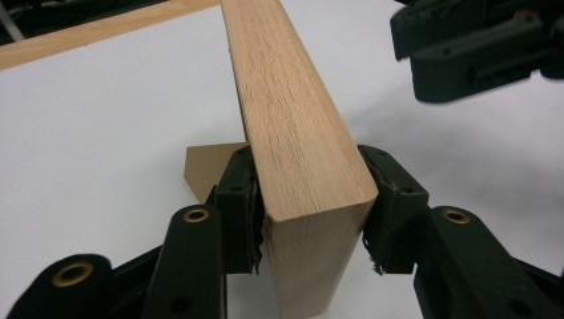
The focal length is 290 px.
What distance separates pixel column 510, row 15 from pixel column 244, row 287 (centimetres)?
19.7 centimetres
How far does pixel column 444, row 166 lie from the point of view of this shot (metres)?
0.239 metres
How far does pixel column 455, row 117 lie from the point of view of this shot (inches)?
11.0 inches
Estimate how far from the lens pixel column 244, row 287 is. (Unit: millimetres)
169 millimetres
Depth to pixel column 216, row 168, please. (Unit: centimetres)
19.2 centimetres
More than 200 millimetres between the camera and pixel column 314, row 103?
No
